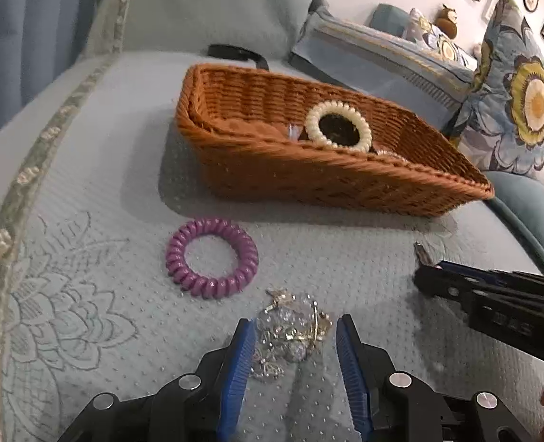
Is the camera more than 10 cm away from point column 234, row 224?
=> yes
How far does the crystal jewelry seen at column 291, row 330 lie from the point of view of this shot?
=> 14.0 cm
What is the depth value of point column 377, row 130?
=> 35.5 cm
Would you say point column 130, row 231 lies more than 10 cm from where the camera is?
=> yes
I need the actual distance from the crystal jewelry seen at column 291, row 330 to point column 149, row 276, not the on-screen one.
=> 8.0 cm
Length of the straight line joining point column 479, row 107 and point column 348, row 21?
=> 70.2 cm
